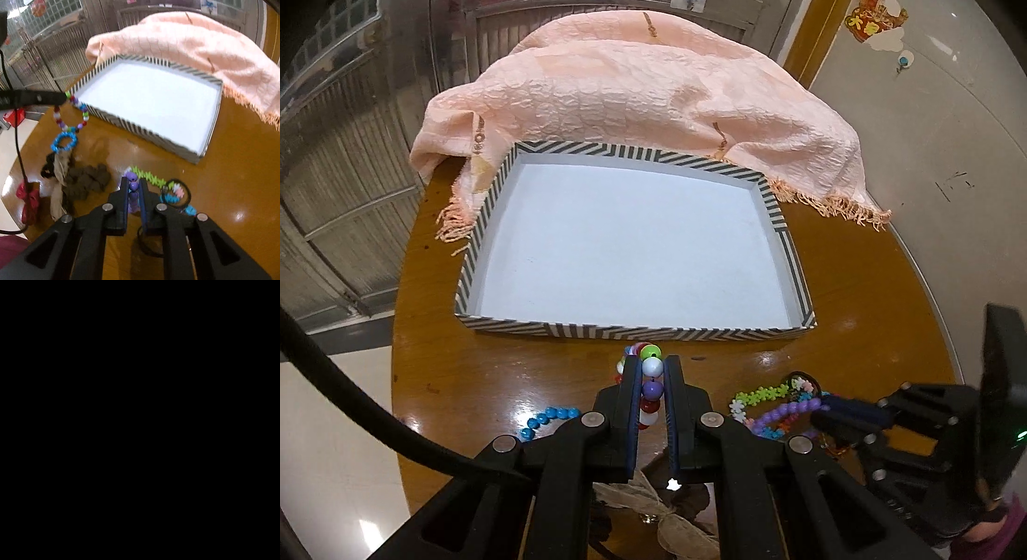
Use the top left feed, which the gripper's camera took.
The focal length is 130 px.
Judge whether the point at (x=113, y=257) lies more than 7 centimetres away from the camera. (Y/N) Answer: Y
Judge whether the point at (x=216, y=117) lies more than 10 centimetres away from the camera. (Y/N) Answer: Y
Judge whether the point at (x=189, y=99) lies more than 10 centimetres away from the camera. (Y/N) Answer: Y
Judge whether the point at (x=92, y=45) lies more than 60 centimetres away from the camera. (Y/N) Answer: N
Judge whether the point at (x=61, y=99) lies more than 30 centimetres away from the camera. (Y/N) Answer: N
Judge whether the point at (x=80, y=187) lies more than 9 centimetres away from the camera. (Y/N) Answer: Y
